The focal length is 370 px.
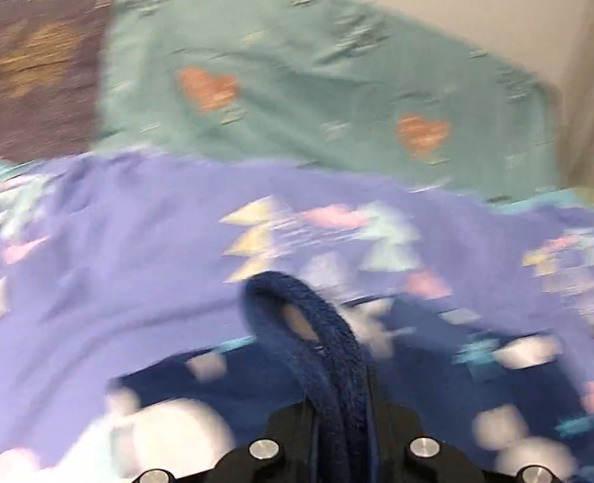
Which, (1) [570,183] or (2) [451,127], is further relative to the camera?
(1) [570,183]

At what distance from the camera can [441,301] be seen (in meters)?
0.53

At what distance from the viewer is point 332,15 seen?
83.8 cm

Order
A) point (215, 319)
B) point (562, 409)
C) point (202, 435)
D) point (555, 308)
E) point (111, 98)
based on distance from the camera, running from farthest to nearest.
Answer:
point (111, 98) > point (555, 308) > point (215, 319) > point (562, 409) > point (202, 435)

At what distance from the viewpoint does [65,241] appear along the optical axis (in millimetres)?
406

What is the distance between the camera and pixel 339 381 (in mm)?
95

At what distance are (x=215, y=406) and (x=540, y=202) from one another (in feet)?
3.30

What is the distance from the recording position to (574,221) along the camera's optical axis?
74.0cm

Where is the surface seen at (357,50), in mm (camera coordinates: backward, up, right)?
(-872, 512, 142)

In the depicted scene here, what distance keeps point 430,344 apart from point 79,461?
30.8 cm

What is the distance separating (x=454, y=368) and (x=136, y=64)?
2.968 ft

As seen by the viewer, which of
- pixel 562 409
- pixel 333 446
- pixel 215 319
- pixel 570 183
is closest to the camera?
pixel 333 446

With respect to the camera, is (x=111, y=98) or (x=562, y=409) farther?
(x=111, y=98)

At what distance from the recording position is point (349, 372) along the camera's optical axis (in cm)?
9.6

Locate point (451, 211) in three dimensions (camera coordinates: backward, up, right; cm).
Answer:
(-69.6, 6.6, 31.1)

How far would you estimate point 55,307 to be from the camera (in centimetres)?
32.3

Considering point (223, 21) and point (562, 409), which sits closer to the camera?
point (562, 409)

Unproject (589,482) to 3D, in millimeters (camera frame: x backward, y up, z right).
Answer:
(-185, -202, 246)

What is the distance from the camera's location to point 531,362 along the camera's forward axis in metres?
0.29

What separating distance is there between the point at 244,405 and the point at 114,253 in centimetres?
27.6

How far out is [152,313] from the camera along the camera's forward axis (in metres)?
0.36

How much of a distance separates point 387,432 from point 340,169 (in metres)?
0.87

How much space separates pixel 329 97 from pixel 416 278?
0.56 metres
